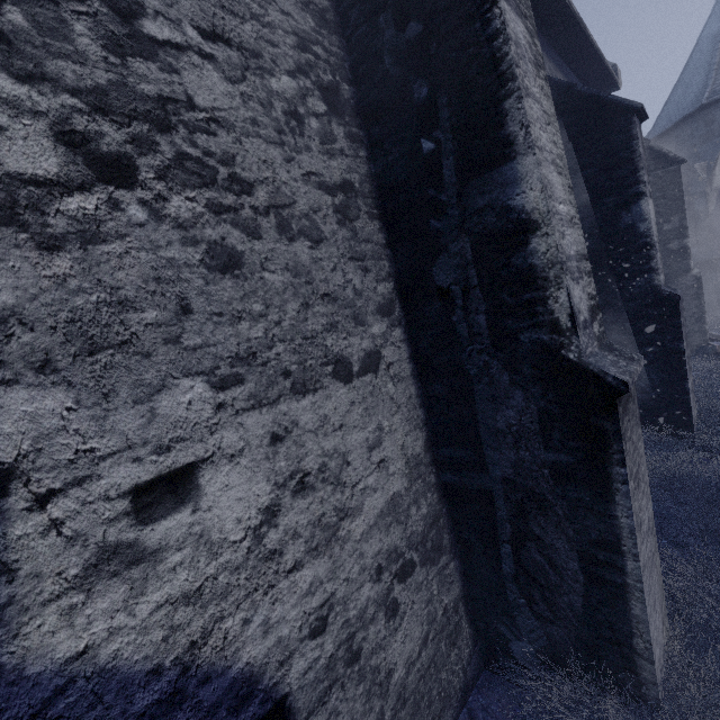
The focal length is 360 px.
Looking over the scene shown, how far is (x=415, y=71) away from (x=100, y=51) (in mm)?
1635

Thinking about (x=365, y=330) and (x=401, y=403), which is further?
(x=401, y=403)

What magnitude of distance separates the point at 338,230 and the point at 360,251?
0.21 m

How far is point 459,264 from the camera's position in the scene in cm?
224

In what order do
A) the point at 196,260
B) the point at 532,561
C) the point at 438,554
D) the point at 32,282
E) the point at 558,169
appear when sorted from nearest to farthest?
the point at 32,282
the point at 196,260
the point at 558,169
the point at 532,561
the point at 438,554

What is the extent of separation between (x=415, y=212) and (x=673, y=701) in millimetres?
3195

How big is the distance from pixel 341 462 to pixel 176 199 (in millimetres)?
1526

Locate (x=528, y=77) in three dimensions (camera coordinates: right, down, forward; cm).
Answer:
(91, -153, 194)

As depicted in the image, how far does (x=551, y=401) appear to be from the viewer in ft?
6.71

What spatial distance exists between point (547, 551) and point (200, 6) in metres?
3.53

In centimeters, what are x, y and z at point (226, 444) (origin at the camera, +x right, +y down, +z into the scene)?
(-59, 38, 159)

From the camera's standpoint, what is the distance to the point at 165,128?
5.07 feet

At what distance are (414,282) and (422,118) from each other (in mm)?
985

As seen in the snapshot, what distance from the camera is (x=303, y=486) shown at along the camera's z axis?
6.06 ft

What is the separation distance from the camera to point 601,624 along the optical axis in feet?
7.03

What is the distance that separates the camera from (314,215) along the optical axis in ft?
6.84

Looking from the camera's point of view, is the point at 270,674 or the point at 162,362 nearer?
the point at 162,362

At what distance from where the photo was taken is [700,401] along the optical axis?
5.87m

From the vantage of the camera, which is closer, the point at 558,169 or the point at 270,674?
the point at 270,674

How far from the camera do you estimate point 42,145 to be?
1.25 m

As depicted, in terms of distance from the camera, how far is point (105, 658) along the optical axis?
1.22 m

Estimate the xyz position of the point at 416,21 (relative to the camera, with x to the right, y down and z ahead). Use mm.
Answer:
(331, -1968, 2096)

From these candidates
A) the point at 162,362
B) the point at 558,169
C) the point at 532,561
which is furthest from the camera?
the point at 532,561
